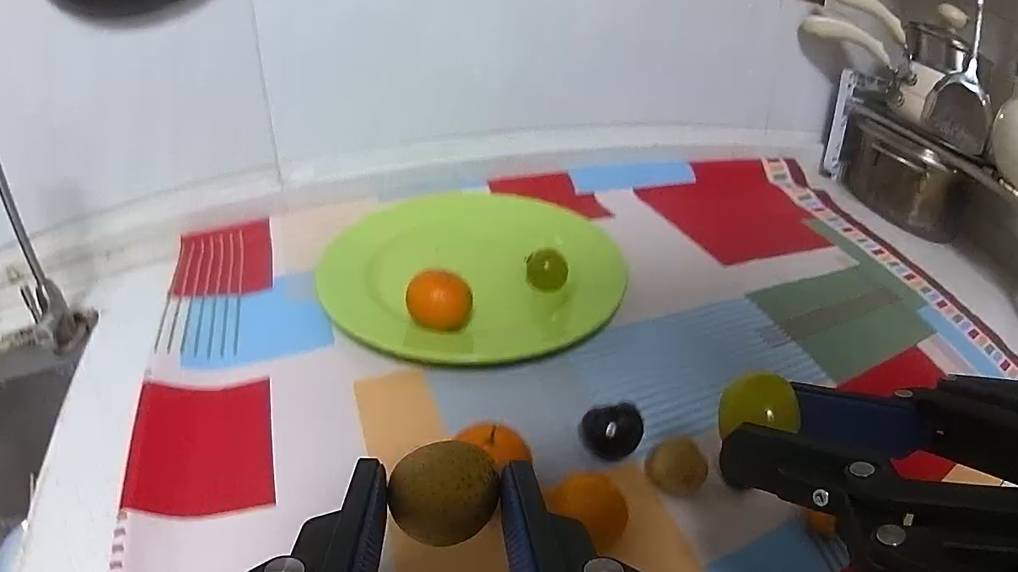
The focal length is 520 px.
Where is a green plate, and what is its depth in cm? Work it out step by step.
Position in the image: (365, 242)
Edge pixels: (314, 279), (628, 279)
Size in pixels = 628 - 314 = 314 px
Real size: about 21.6 cm
Depth = focal length * real size / size in pixels = 520 * 21.6 / 314 = 35.8 cm
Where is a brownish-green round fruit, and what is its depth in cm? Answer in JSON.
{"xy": [443, 493], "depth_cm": 10.9}
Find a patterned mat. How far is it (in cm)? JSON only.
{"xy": [196, 454], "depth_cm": 25.4}
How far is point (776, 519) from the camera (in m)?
0.205
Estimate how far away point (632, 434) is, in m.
0.234
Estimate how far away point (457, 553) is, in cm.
21.1
